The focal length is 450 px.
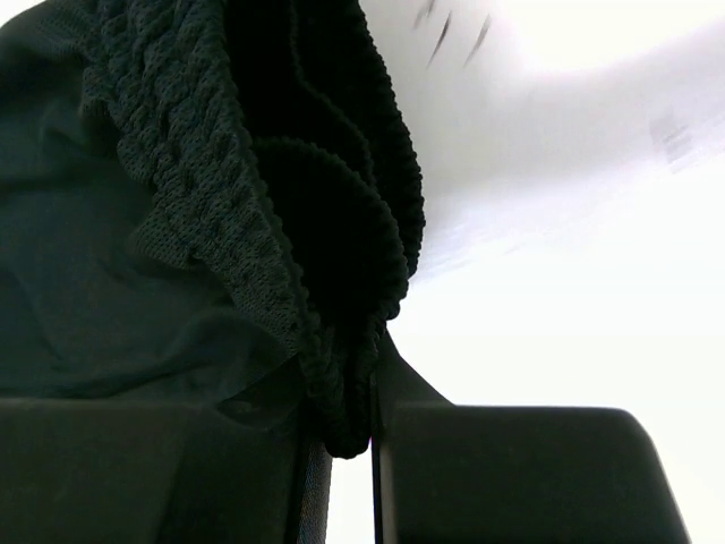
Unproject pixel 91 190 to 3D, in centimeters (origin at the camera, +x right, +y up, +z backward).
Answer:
(-11.9, 3.3, -18.7)

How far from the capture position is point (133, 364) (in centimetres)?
19.0

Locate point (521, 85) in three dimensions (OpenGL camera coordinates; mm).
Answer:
(54, 67, -161)

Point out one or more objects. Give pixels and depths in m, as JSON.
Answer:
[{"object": "waistband", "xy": [341, 341], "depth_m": 0.115}]

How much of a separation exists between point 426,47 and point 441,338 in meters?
0.127

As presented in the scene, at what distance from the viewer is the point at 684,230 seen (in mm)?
163

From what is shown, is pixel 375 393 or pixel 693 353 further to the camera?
pixel 693 353

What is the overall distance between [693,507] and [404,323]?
0.160 metres

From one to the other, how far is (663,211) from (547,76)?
66 mm

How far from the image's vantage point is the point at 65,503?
0.097 ft

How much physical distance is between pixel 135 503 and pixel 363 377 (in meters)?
0.066

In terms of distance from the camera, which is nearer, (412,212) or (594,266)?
(412,212)

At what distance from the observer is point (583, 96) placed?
15.7cm

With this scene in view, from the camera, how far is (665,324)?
17.8 centimetres

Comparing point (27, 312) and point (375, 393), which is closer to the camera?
point (375, 393)

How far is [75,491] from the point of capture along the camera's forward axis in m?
0.030

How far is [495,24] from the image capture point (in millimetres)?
156

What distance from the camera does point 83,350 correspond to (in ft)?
0.654
